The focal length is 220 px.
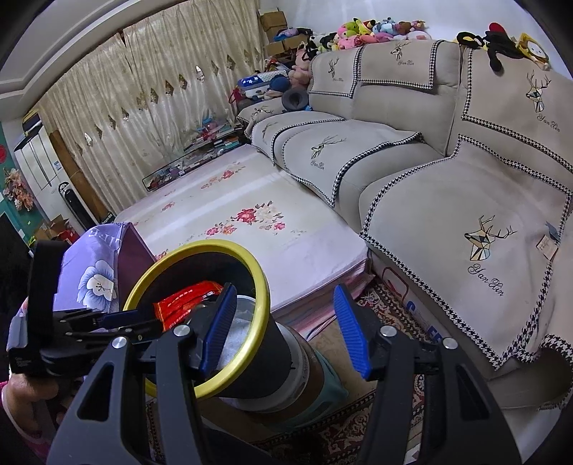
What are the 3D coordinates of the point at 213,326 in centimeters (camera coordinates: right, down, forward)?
(-2.9, 3.8, 8.2)

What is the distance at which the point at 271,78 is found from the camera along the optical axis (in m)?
1.733

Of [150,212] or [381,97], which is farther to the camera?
[150,212]

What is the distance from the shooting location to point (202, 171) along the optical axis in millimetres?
2039

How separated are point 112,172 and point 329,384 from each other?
303.9 centimetres

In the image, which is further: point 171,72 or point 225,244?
point 171,72

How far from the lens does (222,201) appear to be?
55.88 inches

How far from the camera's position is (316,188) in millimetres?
984

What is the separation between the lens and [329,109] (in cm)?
149.5

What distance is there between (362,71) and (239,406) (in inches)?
66.41

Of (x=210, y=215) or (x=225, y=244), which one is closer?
(x=225, y=244)

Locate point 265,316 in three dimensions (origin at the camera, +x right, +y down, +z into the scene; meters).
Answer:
(-0.019, 0.081, 0.206)

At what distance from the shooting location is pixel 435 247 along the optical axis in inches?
17.83

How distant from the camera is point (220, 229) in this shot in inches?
46.63

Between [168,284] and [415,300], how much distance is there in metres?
0.726

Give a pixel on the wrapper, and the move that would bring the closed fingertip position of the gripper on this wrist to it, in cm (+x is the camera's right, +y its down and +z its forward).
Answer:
[186,300], offset (-13.8, 5.8, 14.8)

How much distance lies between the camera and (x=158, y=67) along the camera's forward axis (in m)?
1.673

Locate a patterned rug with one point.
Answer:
[358, 422]
